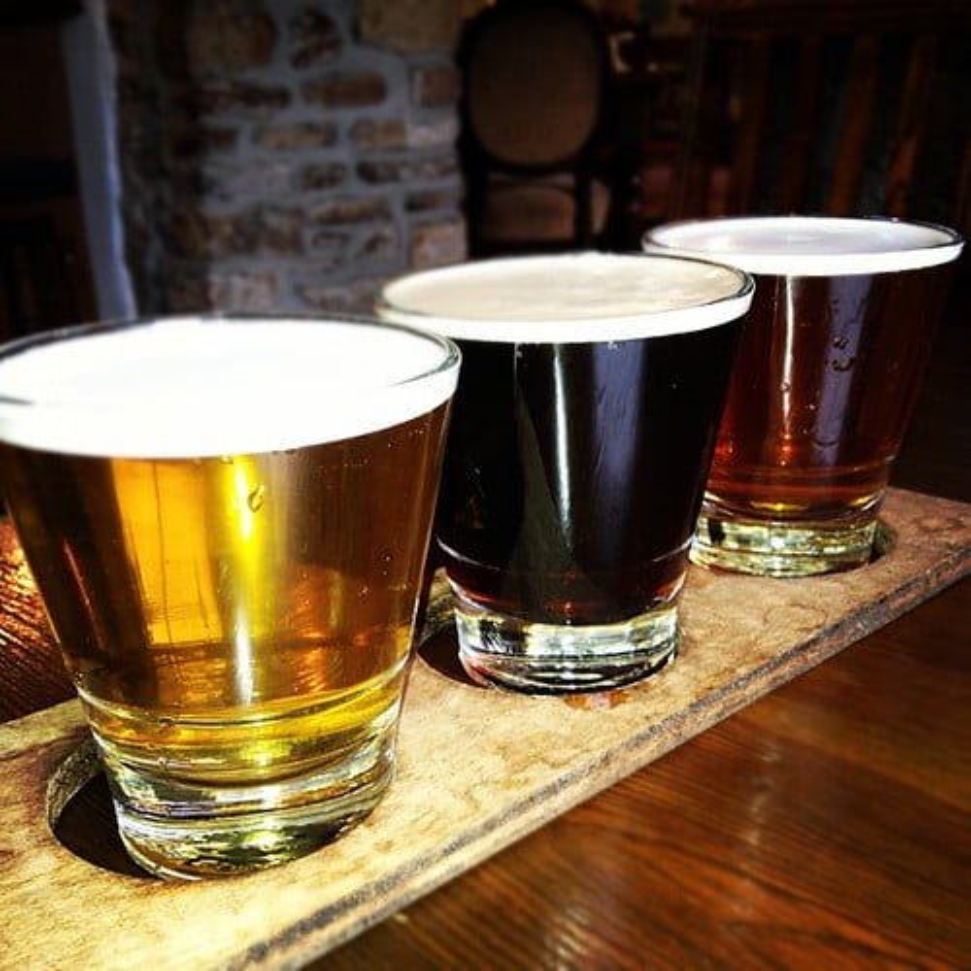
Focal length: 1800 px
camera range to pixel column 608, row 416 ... 0.374 meters
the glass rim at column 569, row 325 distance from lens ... 0.367 meters
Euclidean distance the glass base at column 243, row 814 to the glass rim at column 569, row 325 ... 0.117 meters
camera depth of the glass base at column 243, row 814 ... 0.350 meters
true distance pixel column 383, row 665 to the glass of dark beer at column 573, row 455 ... 0.061 meters
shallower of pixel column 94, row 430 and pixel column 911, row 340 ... pixel column 94, row 430
